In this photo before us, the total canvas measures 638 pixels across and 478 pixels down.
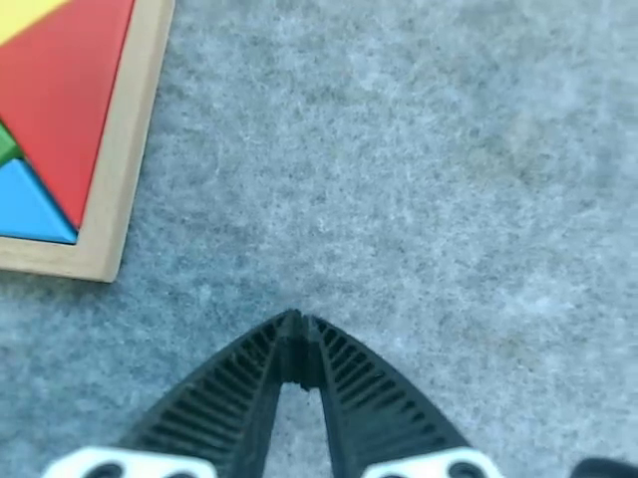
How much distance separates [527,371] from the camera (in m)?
0.14

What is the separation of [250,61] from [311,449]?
0.13 metres

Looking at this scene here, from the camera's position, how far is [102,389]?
136mm

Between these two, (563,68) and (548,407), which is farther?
(563,68)

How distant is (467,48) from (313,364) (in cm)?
12.0

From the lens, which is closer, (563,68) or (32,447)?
(32,447)

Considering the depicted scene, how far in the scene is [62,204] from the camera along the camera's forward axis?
0.14 meters

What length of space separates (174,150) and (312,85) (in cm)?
5.2

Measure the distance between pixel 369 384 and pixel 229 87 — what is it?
0.11 meters

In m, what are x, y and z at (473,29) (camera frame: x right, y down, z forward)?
(0.051, -0.074, 0.158)

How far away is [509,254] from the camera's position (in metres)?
0.14

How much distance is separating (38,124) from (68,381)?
81 mm

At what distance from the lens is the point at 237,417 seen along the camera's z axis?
0.09 meters

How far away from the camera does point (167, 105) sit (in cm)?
15.4

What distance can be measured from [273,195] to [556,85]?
10.3cm

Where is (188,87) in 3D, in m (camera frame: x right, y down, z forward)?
(-0.048, -0.052, 0.155)

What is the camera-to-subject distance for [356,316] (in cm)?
14.0

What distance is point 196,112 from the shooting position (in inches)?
6.04

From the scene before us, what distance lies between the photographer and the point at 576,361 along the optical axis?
0.447ft

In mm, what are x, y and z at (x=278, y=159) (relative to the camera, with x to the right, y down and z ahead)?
(-17, -27, 150)
